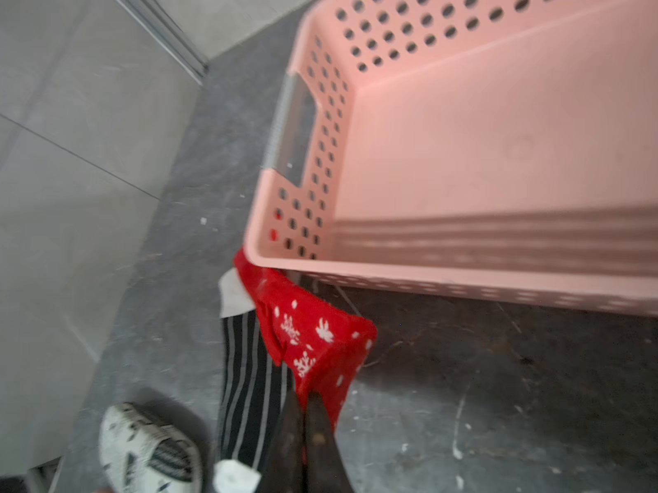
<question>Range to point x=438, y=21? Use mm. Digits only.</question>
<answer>219</answer>
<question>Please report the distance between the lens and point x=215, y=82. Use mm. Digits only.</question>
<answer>474</answer>
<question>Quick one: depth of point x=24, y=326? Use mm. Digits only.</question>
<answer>371</answer>
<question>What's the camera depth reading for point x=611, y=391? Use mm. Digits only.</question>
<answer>140</answer>
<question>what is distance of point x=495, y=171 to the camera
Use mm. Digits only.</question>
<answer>192</answer>
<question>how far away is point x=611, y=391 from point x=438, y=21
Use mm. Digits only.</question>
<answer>242</answer>
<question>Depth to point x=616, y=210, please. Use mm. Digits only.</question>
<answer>157</answer>
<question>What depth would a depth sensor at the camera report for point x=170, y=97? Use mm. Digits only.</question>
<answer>538</answer>
